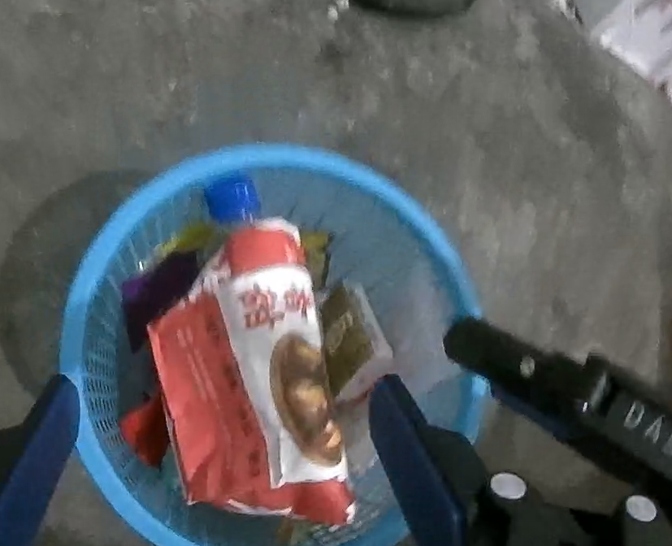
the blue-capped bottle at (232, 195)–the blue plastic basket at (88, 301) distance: 103 mm
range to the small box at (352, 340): 337 mm
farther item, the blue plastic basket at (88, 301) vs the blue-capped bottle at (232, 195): The blue-capped bottle
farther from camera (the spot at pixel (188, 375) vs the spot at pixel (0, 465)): The spot at pixel (188, 375)
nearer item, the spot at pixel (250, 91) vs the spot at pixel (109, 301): The spot at pixel (109, 301)
